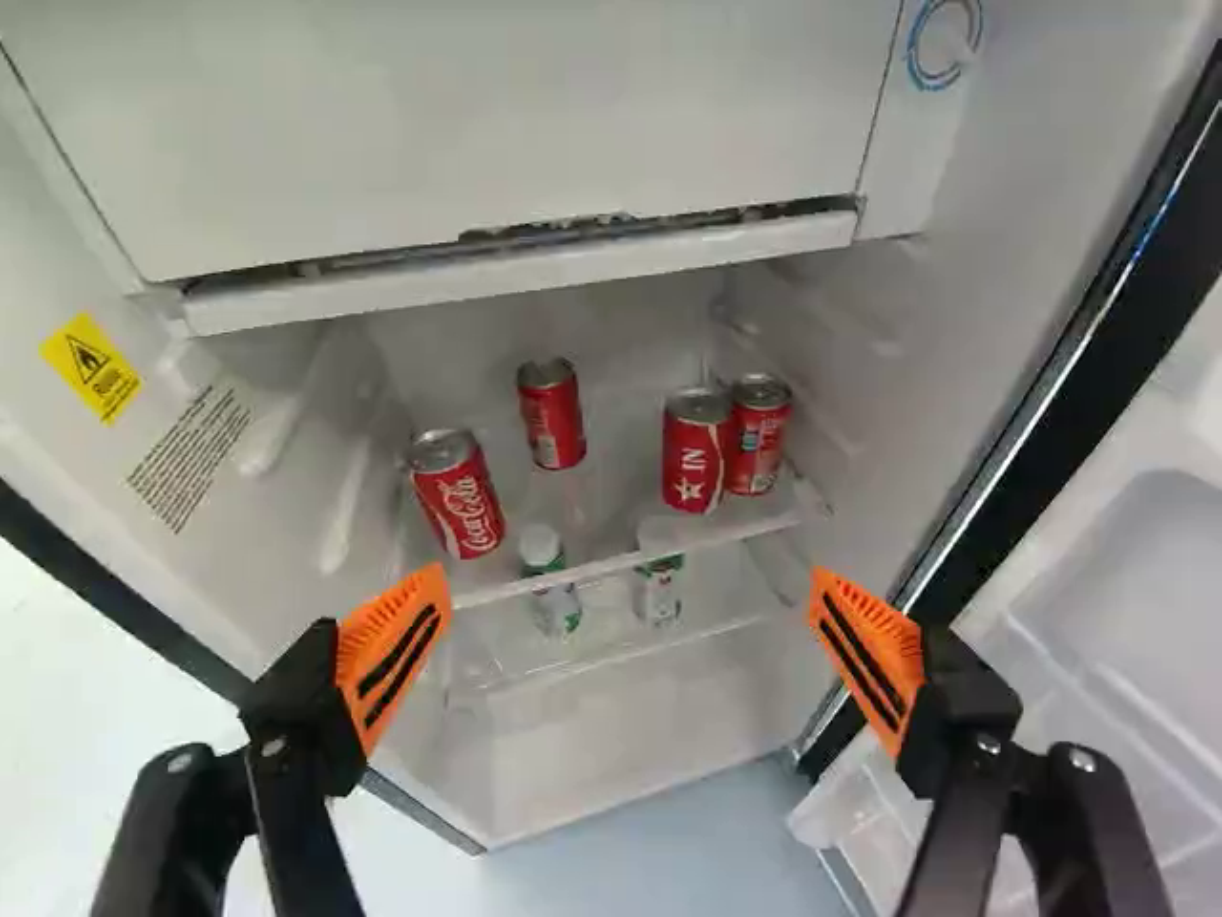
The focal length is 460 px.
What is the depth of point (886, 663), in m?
0.128
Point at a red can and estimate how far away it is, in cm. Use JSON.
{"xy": [451, 482], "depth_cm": 33.6}
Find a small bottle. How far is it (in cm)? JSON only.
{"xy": [558, 606], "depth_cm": 49.7}
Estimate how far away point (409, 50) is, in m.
0.156
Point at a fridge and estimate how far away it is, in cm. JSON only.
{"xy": [298, 224], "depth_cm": 18.1}
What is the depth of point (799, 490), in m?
0.437
